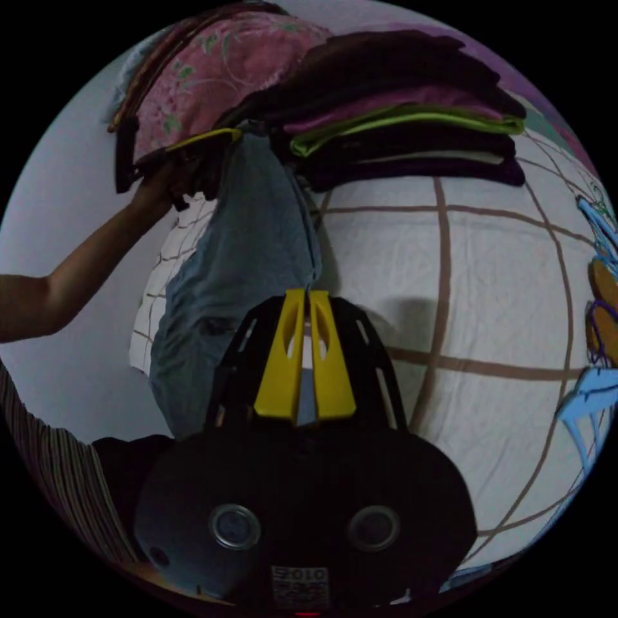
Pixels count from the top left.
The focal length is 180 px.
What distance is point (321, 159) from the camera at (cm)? 25.9
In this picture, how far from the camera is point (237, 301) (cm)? 33.0
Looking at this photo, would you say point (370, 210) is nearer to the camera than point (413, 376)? No
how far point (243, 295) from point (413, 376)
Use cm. 30.5
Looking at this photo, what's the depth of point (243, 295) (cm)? 32.9
